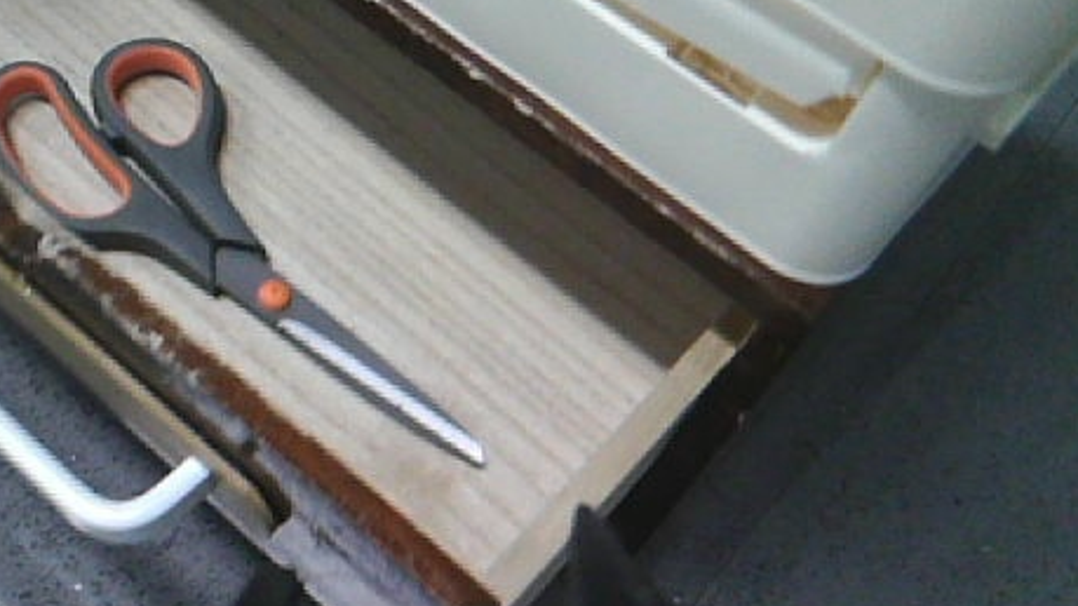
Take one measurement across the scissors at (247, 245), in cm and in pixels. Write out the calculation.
Real size: about 18.5 cm
Edge pixels: (52, 68), (483, 460)
Size in the image = sqrt((483 - 52)^2 + (460 - 68)^2) = 583 px
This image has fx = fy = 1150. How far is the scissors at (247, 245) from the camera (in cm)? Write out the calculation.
Distance from the camera = focal length * real size / size in the image = 1150 * 18.5 / 583 = 36.5 cm
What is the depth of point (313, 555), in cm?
28.4
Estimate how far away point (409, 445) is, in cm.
32.9
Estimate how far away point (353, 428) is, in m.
0.330
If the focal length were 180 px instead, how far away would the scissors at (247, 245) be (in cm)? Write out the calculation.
Distance from the camera = focal length * real size / size in the image = 180 * 18.5 / 583 = 5.7 cm
